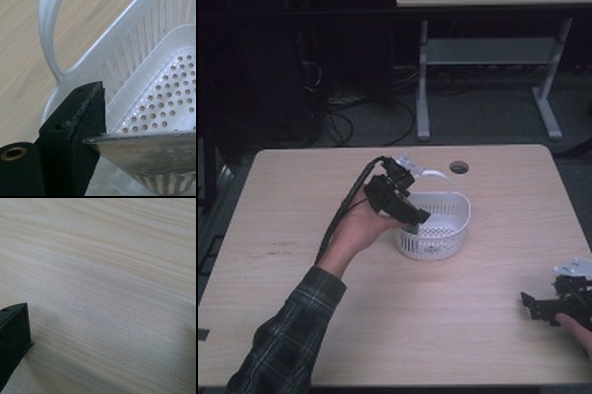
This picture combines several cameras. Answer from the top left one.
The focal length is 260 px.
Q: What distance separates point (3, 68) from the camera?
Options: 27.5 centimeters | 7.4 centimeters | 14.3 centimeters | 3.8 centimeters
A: 27.5 centimeters
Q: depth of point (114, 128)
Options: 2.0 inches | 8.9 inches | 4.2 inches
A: 8.9 inches
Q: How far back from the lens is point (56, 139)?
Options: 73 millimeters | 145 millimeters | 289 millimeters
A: 73 millimeters
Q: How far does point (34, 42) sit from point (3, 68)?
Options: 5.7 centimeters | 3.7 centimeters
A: 3.7 centimeters
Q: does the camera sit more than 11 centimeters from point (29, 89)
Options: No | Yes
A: Yes
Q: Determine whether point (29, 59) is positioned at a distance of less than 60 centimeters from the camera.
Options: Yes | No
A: Yes
